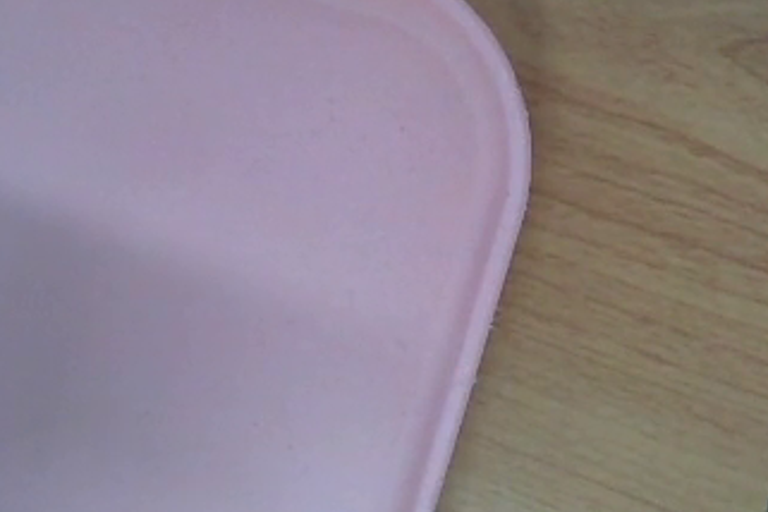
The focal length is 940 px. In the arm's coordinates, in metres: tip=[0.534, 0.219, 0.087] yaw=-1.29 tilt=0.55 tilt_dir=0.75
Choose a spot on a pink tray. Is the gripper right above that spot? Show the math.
Pink tray: at (137, 192)
Spot straight below the gripper: (440, 338)
Offset right in the image ~ -0.058 m
Offset up in the image ~ 0.023 m
Image right, in the arm's axes = (cos(yaw), sin(yaw)) = (cos(-1.29), sin(-1.29)) = (0.277, -0.961)
Image up, in the arm's axes = (-sin(yaw), cos(yaw)) = (0.961, 0.277)
Move = offset right * image right + offset up * image up = -0.058 * (0.277, -0.961) + 0.023 * (0.961, 0.277) = (0.006, 0.062) m
Goal = tip + move = (0.534, 0.219) + (0.006, 0.062) = (0.540, 0.281) m
Length of the move = sqrt(0.006**2 + 0.062**2) = 0.062 m
Lined up (within 0.02 m)? 0.062 >= 0.02, so no
